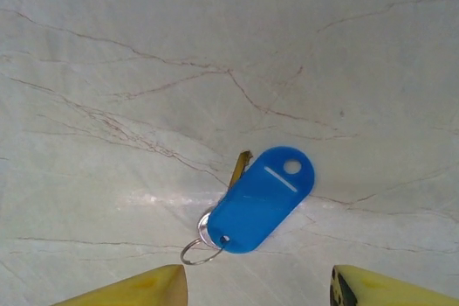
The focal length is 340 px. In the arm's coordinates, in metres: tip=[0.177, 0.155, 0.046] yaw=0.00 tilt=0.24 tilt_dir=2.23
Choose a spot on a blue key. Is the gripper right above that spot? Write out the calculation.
Blue key: at (258, 199)
Going straight down, the gripper lands at: (271, 223)
Error right in the image ≈ -0.004 m
Error up in the image ≈ 0.009 m
Image right, in the arm's axes = (cos(yaw), sin(yaw)) = (cos(0.00), sin(0.00)) = (1.000, 0.000)
Image up, in the arm's axes = (-sin(yaw), cos(yaw)) = (0.000, 1.000)
Move = error right × image right + error up × image up = -0.004 × (1.000, 0.000) + 0.009 × (0.000, 1.000) = (-0.004, 0.009) m
New position = tip + move = (0.177, 0.155) + (-0.004, 0.009) = (0.173, 0.164) m
Length of the move = √((-0.004)² + 0.009²) = 0.010 m
Lined up (within 0.02 m)? 0.010 < 0.02, so yes
